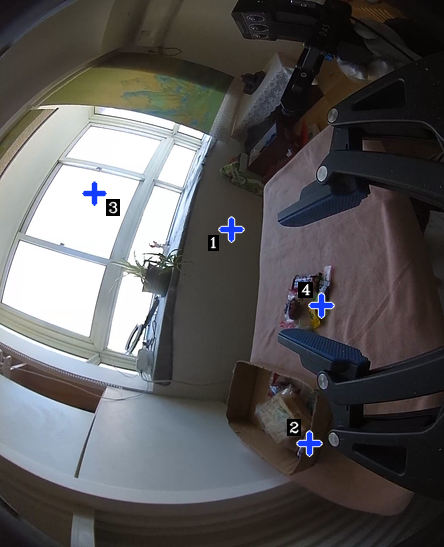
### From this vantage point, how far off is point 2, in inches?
8.5 inches

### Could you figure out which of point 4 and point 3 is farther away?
Point 3

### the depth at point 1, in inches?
43.3 inches

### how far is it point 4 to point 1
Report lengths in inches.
32.2 inches

